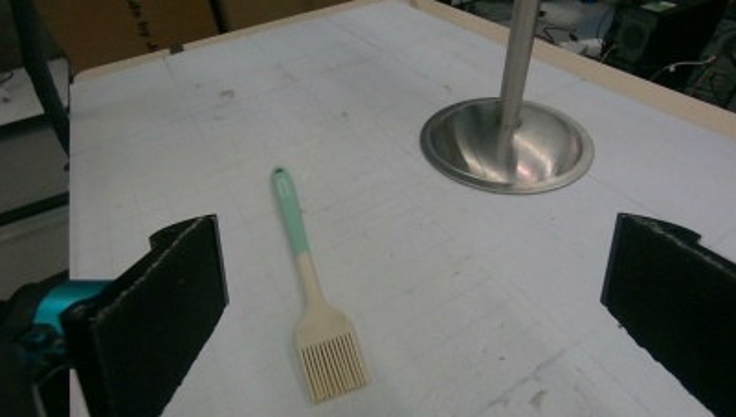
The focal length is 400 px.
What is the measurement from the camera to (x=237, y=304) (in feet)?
0.823

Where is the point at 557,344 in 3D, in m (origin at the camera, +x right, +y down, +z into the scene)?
(0.102, 0.074, 0.213)

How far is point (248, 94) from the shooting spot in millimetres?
463

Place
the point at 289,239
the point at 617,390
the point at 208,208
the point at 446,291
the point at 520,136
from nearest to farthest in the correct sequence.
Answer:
1. the point at 617,390
2. the point at 446,291
3. the point at 289,239
4. the point at 208,208
5. the point at 520,136

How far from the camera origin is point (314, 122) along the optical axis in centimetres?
40.6

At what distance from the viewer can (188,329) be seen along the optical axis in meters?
0.072

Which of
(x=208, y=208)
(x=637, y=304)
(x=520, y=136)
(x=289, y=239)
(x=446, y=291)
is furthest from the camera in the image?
(x=520, y=136)

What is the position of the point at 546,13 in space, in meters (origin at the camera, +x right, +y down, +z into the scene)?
(1.017, -1.112, 2.268)

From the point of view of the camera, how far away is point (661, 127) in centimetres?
35.2

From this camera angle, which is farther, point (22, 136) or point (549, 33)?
point (549, 33)

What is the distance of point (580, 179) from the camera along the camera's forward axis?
30.9 centimetres

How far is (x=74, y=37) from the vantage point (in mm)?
1588

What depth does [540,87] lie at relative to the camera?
42.2 centimetres

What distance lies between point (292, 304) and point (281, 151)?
17.1 centimetres

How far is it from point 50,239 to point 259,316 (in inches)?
51.88

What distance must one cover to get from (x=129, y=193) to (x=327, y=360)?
24.5 cm

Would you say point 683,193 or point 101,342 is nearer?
point 101,342

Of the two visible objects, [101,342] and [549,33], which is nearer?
[101,342]

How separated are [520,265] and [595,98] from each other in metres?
0.244

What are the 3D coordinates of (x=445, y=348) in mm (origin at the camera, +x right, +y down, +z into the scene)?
(42, 77, 218)

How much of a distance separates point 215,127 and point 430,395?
0.336 m

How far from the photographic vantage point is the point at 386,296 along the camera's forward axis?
0.245 metres

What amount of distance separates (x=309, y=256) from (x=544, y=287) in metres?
0.150
